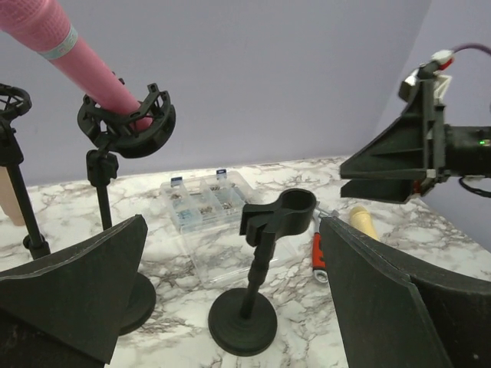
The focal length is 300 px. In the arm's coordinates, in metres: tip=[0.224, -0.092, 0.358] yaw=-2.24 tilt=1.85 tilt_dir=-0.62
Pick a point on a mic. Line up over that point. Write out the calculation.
Mic: at (38, 23)
Going straight down, the gripper lands: below the picture
Offset right in the picture: about -0.156 m
Offset up in the picture: about 0.129 m
Picture right, in the arm's axes = (cos(yaw), sin(yaw)) = (cos(-2.24), sin(-2.24)) = (-0.620, -0.784)
Picture up, in the arm's axes = (-sin(yaw), cos(yaw)) = (0.784, -0.620)
Move = offset right * picture right + offset up * picture up = -0.156 * (-0.620, -0.784) + 0.129 * (0.784, -0.620) = (0.198, 0.042) m
New position = tip + move = (0.224, -0.092) + (0.198, 0.042) = (0.422, -0.050) m
Distance to move = sqrt(0.198^2 + 0.042^2) = 0.202 m
Lined up before the move (within 0.02 m)? 0.202 >= 0.02, so no
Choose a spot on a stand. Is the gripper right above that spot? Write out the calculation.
Stand: at (18, 103)
Going straight down, the gripper lands: below the picture
Offset right in the picture: about -0.228 m
Offset up in the picture: about 0.190 m
Picture right, in the arm's axes = (cos(yaw), sin(yaw)) = (cos(-2.24), sin(-2.24)) = (-0.620, -0.784)
Picture up, in the arm's axes = (-sin(yaw), cos(yaw)) = (0.784, -0.620)
Move = offset right * picture right + offset up * picture up = -0.228 * (-0.620, -0.784) + 0.190 * (0.784, -0.620) = (0.290, 0.061) m
New position = tip + move = (0.224, -0.092) + (0.290, 0.061) = (0.514, -0.031) m
Distance to move = sqrt(0.290^2 + 0.061^2) = 0.296 m
Lined up (within 0.02 m)? 0.296 >= 0.02, so no
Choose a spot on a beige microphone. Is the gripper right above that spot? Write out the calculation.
Beige microphone: at (9, 203)
Going straight down, the gripper lands: below the picture
Offset right in the picture: about -0.264 m
Offset up in the picture: about 0.180 m
Picture right, in the arm's axes = (cos(yaw), sin(yaw)) = (cos(-2.24), sin(-2.24)) = (-0.620, -0.784)
Picture up, in the arm's axes = (-sin(yaw), cos(yaw)) = (0.784, -0.620)
Move = offset right * picture right + offset up * picture up = -0.264 * (-0.620, -0.784) + 0.180 * (0.784, -0.620) = (0.305, 0.095) m
New position = tip + move = (0.224, -0.092) + (0.305, 0.095) = (0.529, 0.003) m
Distance to move = sqrt(0.305^2 + 0.095^2) = 0.319 m
Lined up (within 0.02 m)? 0.319 >= 0.02, so no
